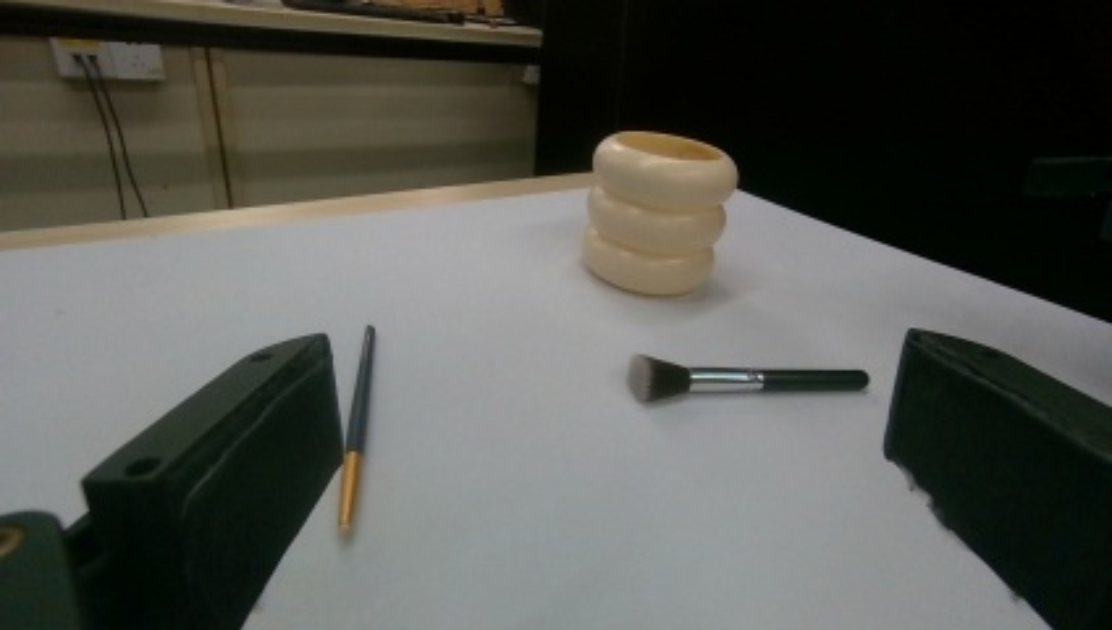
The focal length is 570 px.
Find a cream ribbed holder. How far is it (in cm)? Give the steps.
Pixel: (664, 177)
Edge pixels: (589, 204), (724, 223)
Apparent span = sqrt((724 - 589)^2 + (223 - 204)^2) = 136 px
True span ≈ 9.5 cm
Distance from the camera = focal length * true span / apparent span = 570 * 9.5 / 136 = 39.8 cm
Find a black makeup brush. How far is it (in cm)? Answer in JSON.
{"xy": [662, 379], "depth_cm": 29.6}
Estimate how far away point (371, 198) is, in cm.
57.1
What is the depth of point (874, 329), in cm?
41.1
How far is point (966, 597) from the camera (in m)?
0.215
